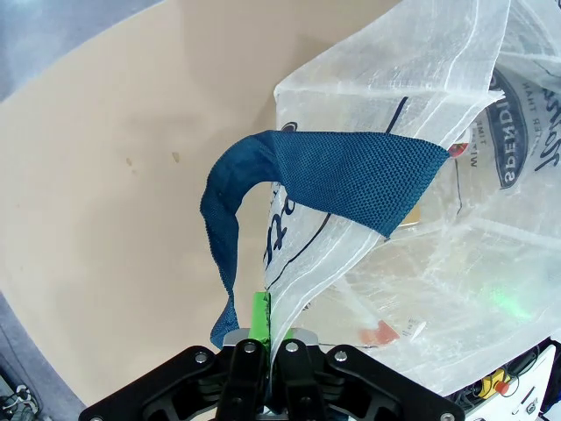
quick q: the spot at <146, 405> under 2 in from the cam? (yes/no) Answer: no
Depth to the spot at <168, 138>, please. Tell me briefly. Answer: It's 13.0 in away.
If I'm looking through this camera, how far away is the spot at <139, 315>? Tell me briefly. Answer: Roughly 15.0 in.
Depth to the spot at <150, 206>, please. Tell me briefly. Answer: Depth: 13.6 in.
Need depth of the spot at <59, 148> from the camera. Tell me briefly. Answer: It's about 12.3 in away.
